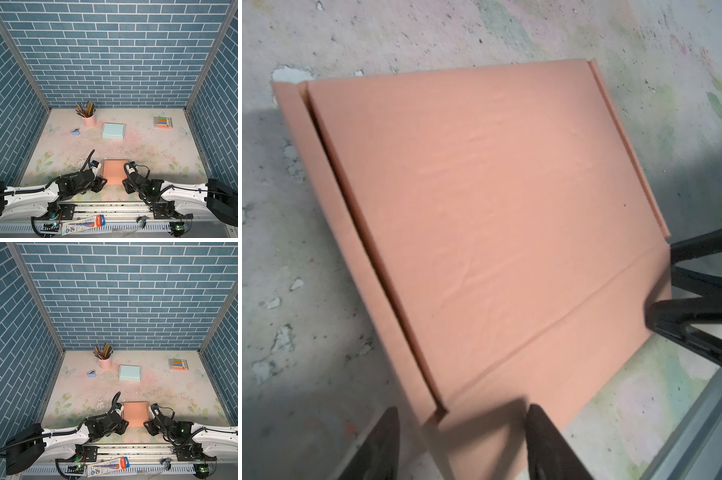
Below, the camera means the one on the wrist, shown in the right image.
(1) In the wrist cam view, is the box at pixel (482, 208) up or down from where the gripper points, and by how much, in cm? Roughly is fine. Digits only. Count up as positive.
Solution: 6
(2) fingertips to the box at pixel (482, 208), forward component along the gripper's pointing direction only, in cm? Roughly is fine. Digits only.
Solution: 4
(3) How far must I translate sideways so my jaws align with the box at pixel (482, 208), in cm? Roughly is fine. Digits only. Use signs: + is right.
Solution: 1
